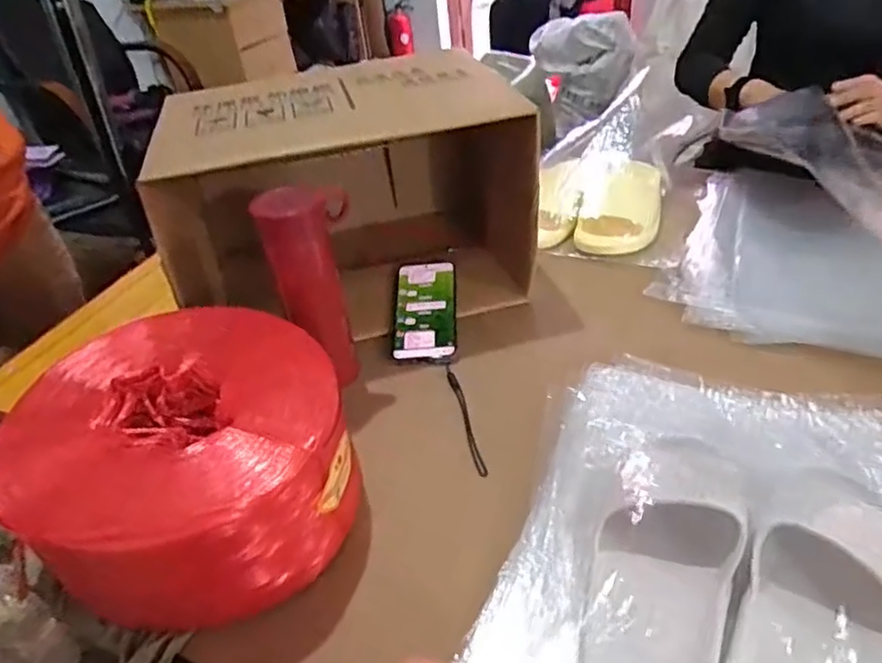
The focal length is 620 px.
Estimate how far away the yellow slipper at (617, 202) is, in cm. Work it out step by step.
Opposite edges: (627, 160), (626, 255)
True size across the view ≈ 13.8 cm
Size in the image = √((627 − 626)² + (255 − 160)²) = 95 px
Distance = focal length × true size / size in the image = 620 × 13.8 / 95 = 90.1 cm
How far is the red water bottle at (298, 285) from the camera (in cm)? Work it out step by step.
Opposite edges: (330, 188), (343, 386)
True size across the view ≈ 21.1 cm
Size in the image = √((343 − 330)² + (386 − 188)²) = 198 px
Distance = focal length × true size / size in the image = 620 × 21.1 / 198 = 66.1 cm
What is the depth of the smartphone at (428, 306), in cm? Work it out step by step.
Opposite edges: (424, 262), (424, 360)
True size across the view ≈ 12.0 cm
Size in the image = 360 − 262 = 98 px
Distance = focal length × true size / size in the image = 620 × 12.0 / 98 = 75.9 cm
